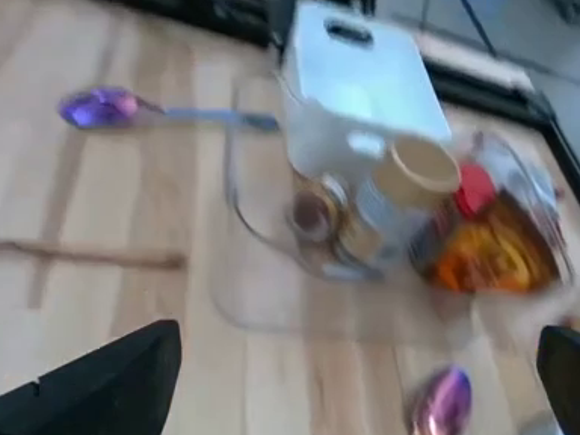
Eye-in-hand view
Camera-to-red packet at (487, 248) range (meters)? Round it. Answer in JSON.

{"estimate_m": 0.38}

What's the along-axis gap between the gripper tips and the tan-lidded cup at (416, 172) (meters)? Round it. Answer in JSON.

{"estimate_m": 0.26}

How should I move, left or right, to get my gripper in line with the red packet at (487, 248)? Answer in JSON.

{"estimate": "right"}

